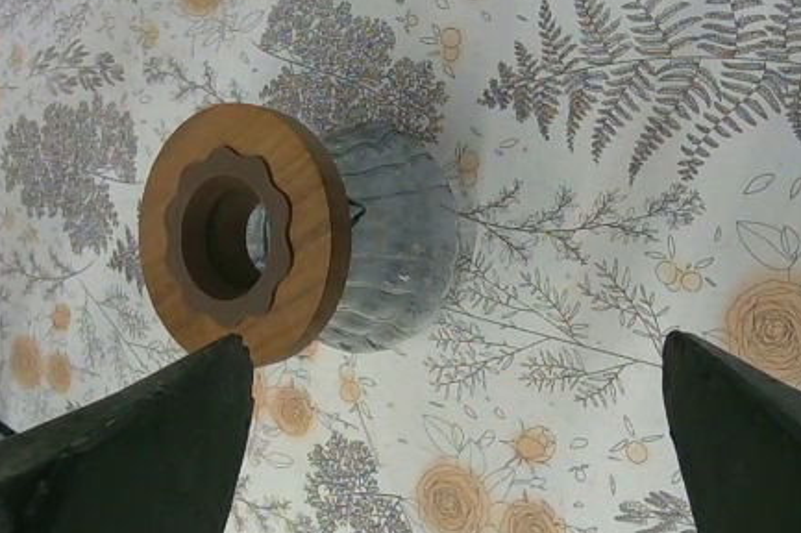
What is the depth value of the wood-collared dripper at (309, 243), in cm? about 25.1 cm
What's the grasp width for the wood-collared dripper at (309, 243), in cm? about 8.0 cm
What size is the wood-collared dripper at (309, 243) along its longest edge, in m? about 0.135 m
